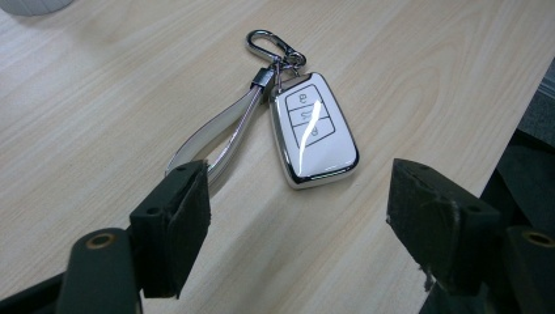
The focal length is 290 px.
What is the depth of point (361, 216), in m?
0.15
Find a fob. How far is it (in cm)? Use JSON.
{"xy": [317, 147], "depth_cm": 15.1}
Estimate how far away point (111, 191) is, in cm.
14.9
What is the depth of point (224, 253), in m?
0.14
